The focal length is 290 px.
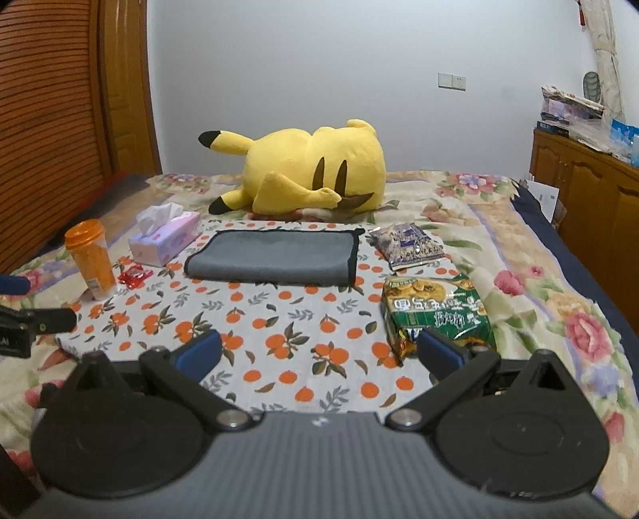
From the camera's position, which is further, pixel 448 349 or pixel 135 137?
pixel 135 137

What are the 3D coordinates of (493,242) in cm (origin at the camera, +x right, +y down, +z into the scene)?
(41.3, -4.6, 62.4)

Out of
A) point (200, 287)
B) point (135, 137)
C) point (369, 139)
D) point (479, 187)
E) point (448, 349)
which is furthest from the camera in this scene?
point (135, 137)

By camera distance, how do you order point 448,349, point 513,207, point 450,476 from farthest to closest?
point 513,207
point 448,349
point 450,476

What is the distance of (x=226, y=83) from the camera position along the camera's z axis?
157.5 cm

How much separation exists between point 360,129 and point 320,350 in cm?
60.3

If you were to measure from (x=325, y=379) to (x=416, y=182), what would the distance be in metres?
0.825

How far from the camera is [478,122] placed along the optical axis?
1475 millimetres

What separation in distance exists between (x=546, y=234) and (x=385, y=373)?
68.7 cm

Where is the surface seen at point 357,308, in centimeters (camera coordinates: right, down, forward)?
(5.3, 6.8, 42.8)

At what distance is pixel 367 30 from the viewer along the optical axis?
131.1 centimetres

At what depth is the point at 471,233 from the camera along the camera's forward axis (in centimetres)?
65.5

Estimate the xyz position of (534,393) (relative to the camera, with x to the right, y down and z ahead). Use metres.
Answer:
(0.053, 0.033, 0.054)

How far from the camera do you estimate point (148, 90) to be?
1563 millimetres

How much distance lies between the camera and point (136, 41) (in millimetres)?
1283

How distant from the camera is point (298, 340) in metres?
0.375

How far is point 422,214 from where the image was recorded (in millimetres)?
774

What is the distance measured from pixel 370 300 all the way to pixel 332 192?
1.131ft

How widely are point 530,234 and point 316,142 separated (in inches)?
25.05

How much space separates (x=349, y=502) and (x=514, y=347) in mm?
419

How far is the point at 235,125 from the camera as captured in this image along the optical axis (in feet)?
5.664

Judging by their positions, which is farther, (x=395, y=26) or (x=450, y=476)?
(x=395, y=26)
